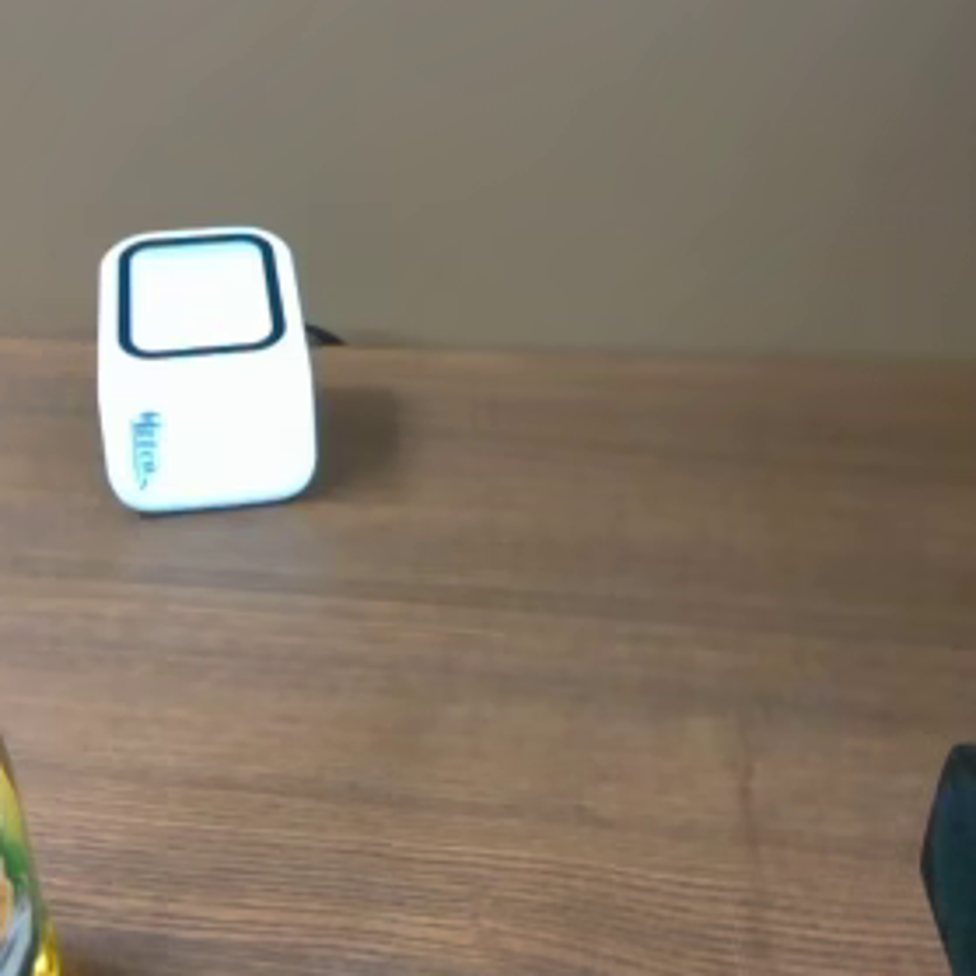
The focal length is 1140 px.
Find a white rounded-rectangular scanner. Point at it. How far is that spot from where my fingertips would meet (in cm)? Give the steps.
Where the fingertips would meet: at (377, 798), depth: about 9.5 cm
White rounded-rectangular scanner: at (201, 327), depth: about 49.9 cm
Forward = object depth - fingertip depth = 49.9 - 9.5 = 40.4 cm
Right of the fingertips: about -7.8 cm
Down from the fingertips: about -5.9 cm
Total distance = sqrt(forward^2 + right^2 + down^2) = sqrt(40.4^2 + (-7.8)^2 + (-5.9)^2) = 41.6 cm
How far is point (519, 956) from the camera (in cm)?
29.2
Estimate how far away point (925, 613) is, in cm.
41.5
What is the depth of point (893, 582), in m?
0.433
